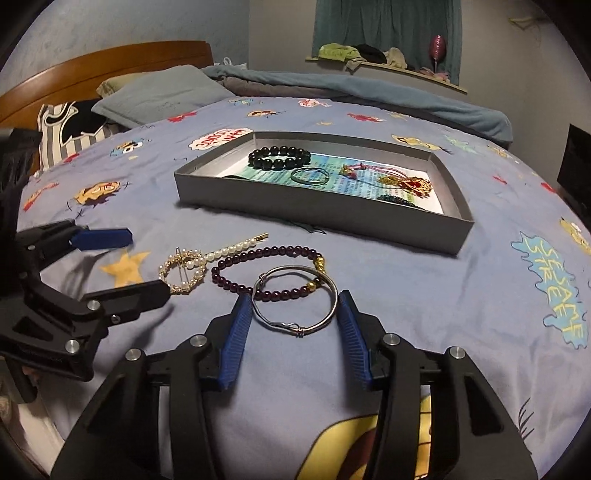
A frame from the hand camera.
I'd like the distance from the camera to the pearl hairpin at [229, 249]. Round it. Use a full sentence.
The camera sees the pearl hairpin at [229, 249] at a depth of 17 centimeters.
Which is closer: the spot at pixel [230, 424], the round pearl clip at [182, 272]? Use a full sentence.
Between the round pearl clip at [182, 272] and the spot at pixel [230, 424], the nearer to the camera turns out to be the spot at pixel [230, 424].
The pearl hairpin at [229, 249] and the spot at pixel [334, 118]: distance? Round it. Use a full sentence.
The 3D distance between the pearl hairpin at [229, 249] and the spot at pixel [334, 118] comes to 61 centimeters.
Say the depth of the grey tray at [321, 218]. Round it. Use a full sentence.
From the lens, the grey tray at [321, 218] is about 18 centimeters away.
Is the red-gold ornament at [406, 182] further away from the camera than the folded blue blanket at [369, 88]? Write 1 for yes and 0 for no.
0
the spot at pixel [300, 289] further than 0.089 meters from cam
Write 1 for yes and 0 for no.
1
